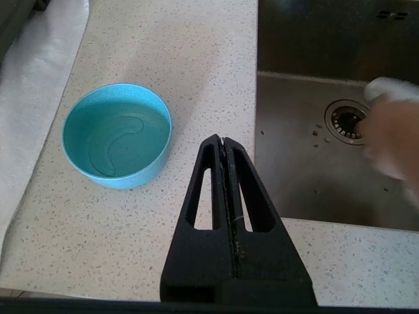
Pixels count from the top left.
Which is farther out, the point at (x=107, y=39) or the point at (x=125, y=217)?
The point at (x=107, y=39)
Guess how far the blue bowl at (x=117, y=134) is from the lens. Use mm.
334 mm
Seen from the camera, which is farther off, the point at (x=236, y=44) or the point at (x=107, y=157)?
The point at (x=236, y=44)
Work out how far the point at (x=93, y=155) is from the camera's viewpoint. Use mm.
318 mm
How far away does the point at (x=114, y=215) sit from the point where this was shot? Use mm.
303 mm
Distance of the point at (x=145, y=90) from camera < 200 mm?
No
